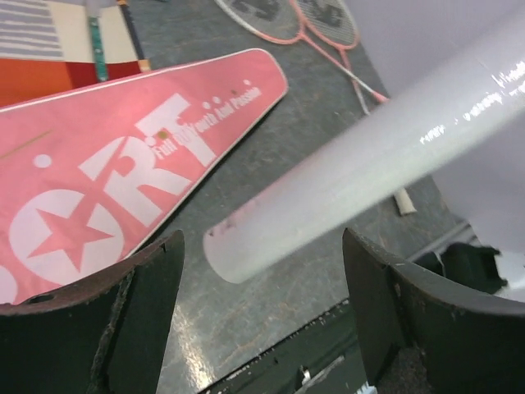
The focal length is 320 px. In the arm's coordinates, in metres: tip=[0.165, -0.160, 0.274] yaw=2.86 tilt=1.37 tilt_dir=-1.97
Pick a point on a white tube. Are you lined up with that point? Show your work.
White tube: pixel (460, 106)
Spot straight below the gripper: (146, 306)
Error right in the image ≈ 0.128 m
Error up in the image ≈ 0.104 m
Image right, in the arm's axes = (cos(yaw), sin(yaw)) = (cos(2.86), sin(2.86)) = (-0.961, 0.278)
Image up, in the arm's axes = (-sin(yaw), cos(yaw)) = (-0.278, -0.961)
Move = error right × image right + error up × image up = 0.128 × (-0.961, 0.278) + 0.104 × (-0.278, -0.961) = (-0.152, -0.064) m
New position = tip + move = (0.165, -0.160) + (-0.152, -0.064) = (0.013, -0.224) m
Length of the move = √((-0.152)² + (-0.064)²) = 0.165 m
Lined up (within 0.02 m)? 0.165 ≥ 0.02, so no
